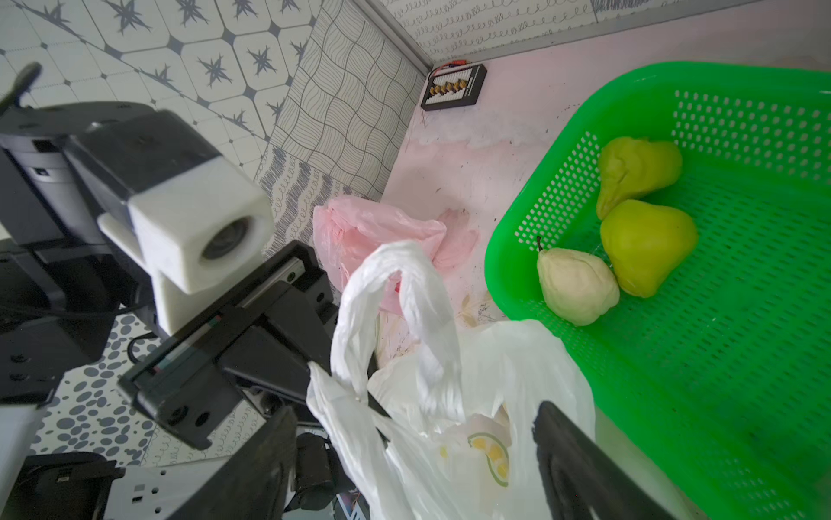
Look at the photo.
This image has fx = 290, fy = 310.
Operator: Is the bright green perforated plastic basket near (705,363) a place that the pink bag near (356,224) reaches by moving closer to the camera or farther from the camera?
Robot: Closer
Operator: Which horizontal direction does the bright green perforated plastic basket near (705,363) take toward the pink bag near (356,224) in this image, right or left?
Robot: Left
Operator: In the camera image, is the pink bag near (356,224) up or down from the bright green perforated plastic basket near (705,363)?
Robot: Up
